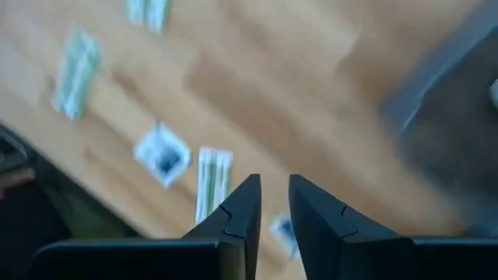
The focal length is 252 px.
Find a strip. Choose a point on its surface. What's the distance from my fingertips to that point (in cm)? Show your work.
Where the fingertips would meet: at (278, 183), depth ≈ 10.9 cm
Strip: at (208, 183), depth ≈ 28.3 cm
Forward = object depth - fingertip depth = 28.3 - 10.9 = 17.4 cm
Right of the fingertips ≈ -6.2 cm
Down from the fingertips ≈ 2.9 cm
Distance = √(forward² + right² + down²) = √(17.4² + (-6.2)² + 2.9²) = 18.7 cm
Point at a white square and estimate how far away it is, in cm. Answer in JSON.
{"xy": [164, 154], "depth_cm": 27.9}
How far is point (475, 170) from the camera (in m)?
0.23
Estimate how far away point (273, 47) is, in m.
0.22
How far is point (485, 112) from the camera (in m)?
0.21
